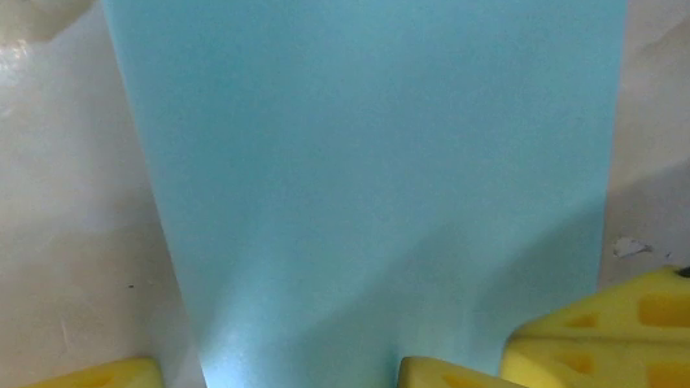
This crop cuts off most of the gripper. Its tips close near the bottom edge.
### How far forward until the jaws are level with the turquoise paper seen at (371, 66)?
Estimated 0.013 metres.

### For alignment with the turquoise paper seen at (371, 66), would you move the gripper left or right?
Right for the turquoise paper seen at (371, 66).

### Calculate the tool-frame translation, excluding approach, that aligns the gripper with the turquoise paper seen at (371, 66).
Move 0.015 metres right and 0.054 metres up.

